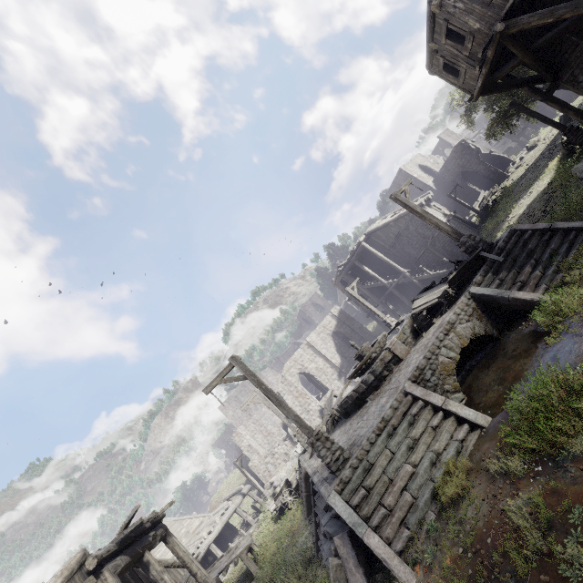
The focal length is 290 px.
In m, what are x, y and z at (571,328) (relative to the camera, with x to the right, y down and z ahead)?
(6.51, 0.86, 6.77)

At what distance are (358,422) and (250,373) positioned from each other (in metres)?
4.59

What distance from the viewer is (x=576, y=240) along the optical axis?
9805 mm

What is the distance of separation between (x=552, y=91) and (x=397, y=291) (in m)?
18.4

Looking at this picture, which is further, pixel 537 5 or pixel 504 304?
pixel 537 5

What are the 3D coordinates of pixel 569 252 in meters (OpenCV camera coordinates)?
(9.11, -1.27, 9.55)

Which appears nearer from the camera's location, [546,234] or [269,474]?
[546,234]

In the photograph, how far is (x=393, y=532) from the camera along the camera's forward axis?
6.45 meters

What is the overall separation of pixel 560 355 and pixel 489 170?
1417 inches

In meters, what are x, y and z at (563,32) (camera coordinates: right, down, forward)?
(10.21, -9.73, 10.95)

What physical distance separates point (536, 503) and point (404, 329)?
28.3 ft

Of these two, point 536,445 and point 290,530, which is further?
point 290,530

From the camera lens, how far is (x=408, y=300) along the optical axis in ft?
98.3

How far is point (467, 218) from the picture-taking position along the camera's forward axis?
1446 inches

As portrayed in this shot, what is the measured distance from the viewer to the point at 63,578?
7.44m

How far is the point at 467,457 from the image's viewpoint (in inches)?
263

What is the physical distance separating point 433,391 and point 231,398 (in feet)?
159

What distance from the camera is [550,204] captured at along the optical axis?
51.5 ft

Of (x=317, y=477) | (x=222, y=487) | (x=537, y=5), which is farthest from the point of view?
(x=222, y=487)

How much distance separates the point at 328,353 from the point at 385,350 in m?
23.4

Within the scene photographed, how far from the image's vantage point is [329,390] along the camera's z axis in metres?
33.8

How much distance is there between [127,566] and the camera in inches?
361

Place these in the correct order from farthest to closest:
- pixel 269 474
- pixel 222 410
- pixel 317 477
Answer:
pixel 222 410 → pixel 269 474 → pixel 317 477
